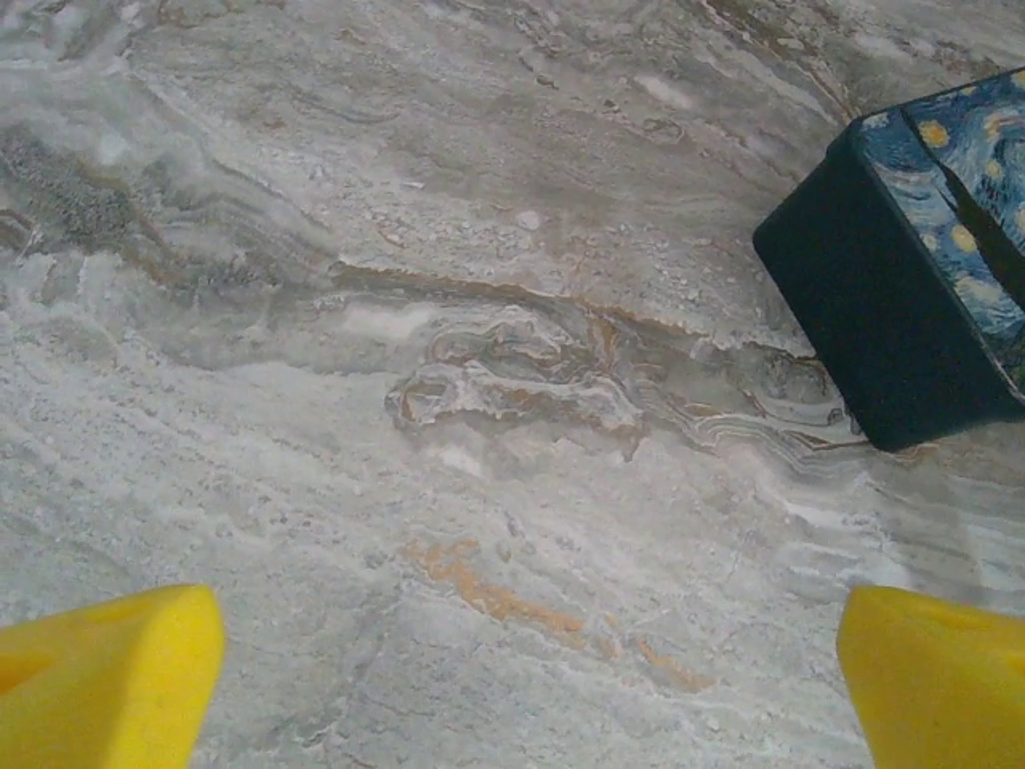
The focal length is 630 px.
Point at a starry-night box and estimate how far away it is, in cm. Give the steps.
Location: (891, 255)
Edges: (888, 109), (888, 449)
Apparent size = 449 − 109 = 340 px
Real size ≈ 14.1 cm
Depth = focal length × real size / apparent size = 630 × 14.1 / 340 = 26.1 cm
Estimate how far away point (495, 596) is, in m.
0.231
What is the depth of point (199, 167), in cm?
26.4
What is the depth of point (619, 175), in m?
0.304
